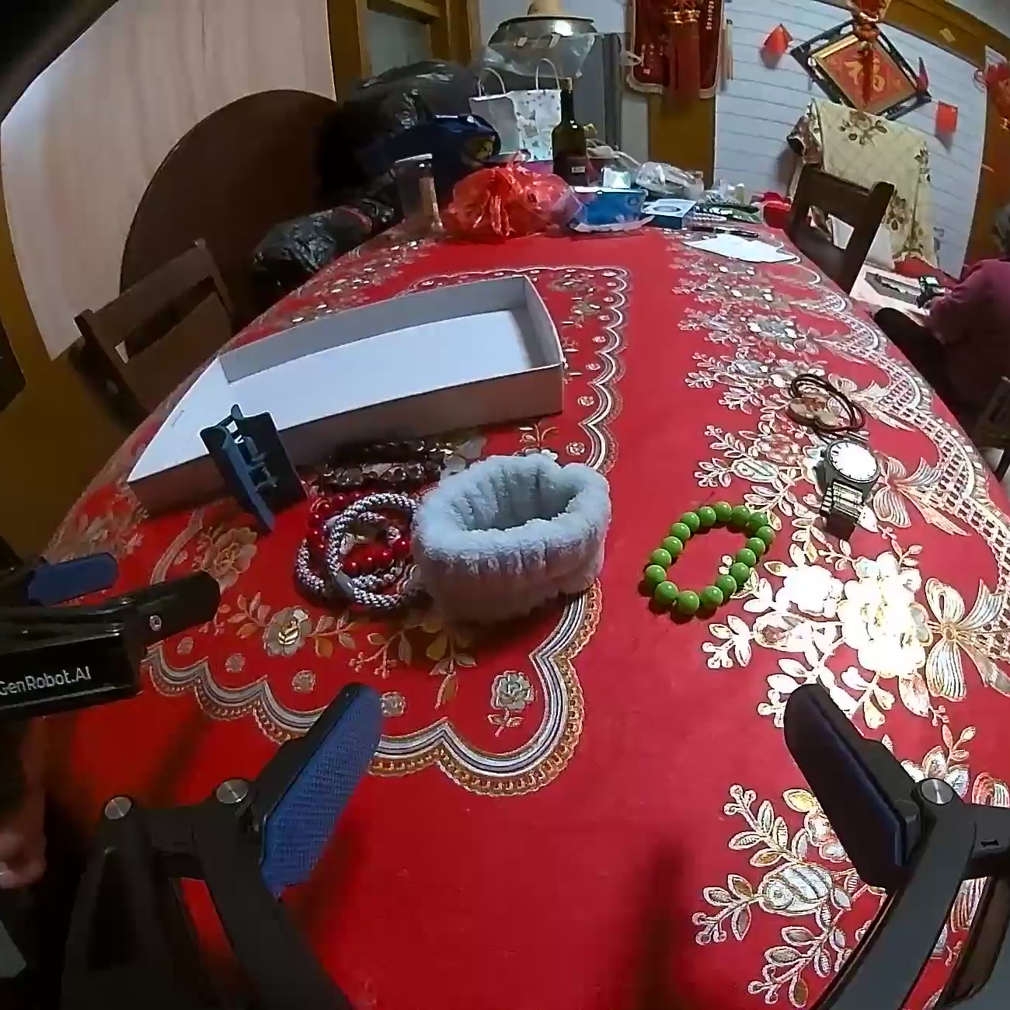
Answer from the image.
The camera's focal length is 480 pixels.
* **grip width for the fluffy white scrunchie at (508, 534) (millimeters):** 71
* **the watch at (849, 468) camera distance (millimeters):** 234
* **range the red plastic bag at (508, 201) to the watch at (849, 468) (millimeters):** 720
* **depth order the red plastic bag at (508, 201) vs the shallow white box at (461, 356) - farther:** red plastic bag
